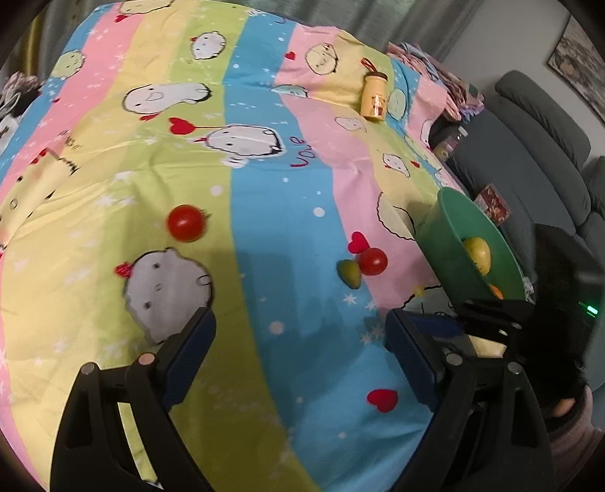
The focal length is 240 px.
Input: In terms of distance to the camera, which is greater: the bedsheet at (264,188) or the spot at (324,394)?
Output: the bedsheet at (264,188)
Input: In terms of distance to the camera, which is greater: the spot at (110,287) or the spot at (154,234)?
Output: the spot at (154,234)
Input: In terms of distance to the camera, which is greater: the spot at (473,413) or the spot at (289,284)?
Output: the spot at (289,284)
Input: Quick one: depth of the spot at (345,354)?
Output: roughly 17.5 centimetres
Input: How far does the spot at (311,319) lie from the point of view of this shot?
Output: roughly 18.5 centimetres
